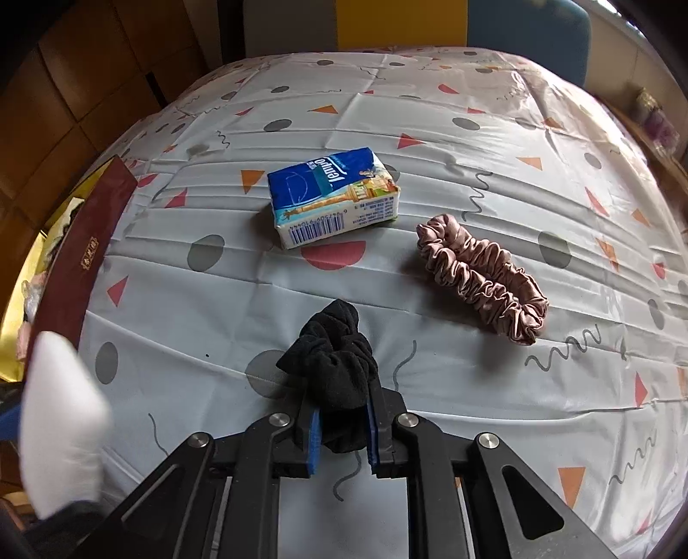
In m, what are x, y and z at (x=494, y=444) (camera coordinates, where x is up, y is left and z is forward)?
(-0.044, -0.046, 0.062)

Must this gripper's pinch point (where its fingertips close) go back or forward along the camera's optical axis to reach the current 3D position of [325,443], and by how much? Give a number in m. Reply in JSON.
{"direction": "back", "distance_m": 0.032}

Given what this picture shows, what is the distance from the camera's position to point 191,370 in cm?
12.6

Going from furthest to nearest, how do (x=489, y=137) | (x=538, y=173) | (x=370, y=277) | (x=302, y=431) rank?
(x=489, y=137) > (x=538, y=173) > (x=370, y=277) > (x=302, y=431)

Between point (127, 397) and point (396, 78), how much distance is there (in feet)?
1.628

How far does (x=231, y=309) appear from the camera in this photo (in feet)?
0.462

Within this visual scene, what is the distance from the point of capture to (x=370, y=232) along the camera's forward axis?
15.5 centimetres

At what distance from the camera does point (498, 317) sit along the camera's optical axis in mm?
115

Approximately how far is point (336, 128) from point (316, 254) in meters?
0.151

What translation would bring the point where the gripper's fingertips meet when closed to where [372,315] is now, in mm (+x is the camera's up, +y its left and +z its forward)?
(29, -14, 4)

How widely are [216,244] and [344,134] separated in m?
0.150

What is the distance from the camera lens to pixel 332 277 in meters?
0.144

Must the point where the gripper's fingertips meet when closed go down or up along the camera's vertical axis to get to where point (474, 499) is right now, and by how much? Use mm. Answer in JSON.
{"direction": "down", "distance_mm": 20}

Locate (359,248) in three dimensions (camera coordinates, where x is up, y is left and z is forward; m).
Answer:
(0.030, -0.010, 0.151)

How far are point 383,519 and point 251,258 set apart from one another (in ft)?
0.524

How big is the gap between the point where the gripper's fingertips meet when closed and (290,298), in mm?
49

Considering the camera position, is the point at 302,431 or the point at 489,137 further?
the point at 489,137

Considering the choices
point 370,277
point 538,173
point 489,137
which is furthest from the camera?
point 489,137

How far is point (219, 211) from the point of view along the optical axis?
17.8 cm

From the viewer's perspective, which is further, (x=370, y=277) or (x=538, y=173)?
(x=538, y=173)

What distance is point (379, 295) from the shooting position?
137mm

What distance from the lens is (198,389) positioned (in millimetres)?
121

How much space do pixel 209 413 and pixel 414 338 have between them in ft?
0.367

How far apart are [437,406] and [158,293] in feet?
0.602

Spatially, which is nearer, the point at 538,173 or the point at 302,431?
the point at 302,431

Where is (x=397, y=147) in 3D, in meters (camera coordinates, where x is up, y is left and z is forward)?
(0.128, -0.046, 0.192)

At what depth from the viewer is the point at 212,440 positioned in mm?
66
